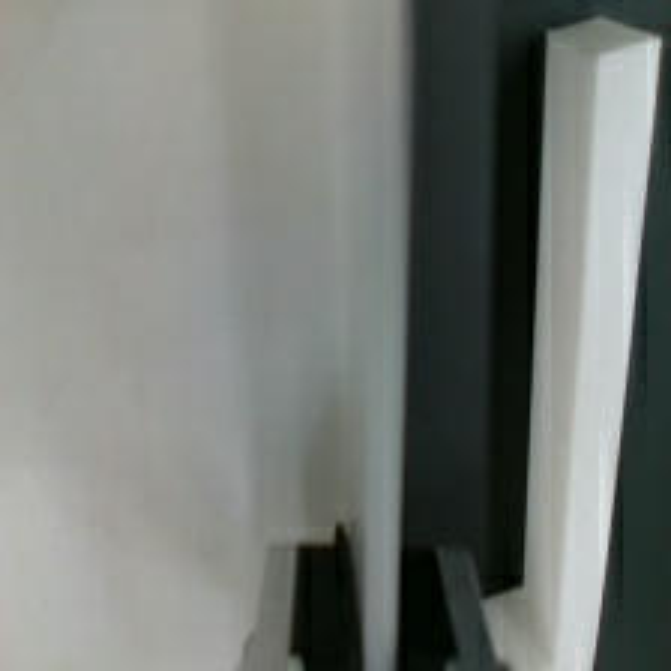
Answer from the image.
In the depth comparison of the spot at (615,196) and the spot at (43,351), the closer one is the spot at (43,351).
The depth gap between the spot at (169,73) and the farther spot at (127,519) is 1.0 in.
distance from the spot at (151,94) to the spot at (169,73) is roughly 0.2 in
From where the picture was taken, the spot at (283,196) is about 5.3 in away.
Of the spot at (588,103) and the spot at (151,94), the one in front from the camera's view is the spot at (151,94).
